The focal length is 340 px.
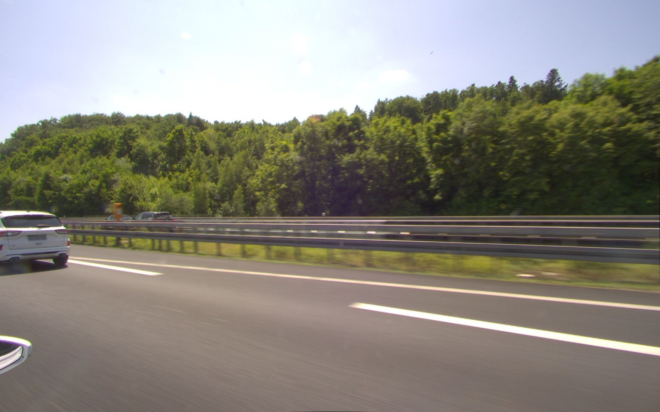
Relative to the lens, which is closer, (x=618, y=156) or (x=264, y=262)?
(x=264, y=262)

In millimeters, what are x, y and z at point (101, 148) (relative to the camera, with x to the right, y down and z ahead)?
(-54044, -14493, 79647)

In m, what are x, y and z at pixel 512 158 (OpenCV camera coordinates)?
(17.47, -4.99, 32.49)

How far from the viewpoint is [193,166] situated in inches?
3002

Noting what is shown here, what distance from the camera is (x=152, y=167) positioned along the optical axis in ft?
262

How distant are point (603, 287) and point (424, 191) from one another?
34.7 m

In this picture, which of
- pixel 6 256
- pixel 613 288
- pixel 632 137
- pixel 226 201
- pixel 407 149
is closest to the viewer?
pixel 613 288

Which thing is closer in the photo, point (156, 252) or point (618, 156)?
point (156, 252)

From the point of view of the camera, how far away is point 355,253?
39.5ft

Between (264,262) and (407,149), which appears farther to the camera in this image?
(407,149)

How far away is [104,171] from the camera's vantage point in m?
66.0

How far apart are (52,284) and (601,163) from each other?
38.2m

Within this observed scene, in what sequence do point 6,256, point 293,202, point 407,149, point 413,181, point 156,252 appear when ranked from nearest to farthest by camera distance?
point 6,256 < point 156,252 < point 407,149 < point 413,181 < point 293,202

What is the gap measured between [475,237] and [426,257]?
1770 mm

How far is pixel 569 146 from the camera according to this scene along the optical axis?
30.4 m

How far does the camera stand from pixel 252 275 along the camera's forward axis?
8565 mm

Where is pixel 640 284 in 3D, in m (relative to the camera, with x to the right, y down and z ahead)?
(6.62, 1.48, 7.21)

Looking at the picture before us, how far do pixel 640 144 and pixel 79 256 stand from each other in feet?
133

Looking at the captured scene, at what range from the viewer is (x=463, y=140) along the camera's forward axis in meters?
42.9

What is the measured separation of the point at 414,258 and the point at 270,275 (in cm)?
459

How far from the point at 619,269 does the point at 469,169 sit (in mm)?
28397

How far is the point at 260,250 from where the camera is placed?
44.5 feet

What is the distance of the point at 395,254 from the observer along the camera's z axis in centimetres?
1051
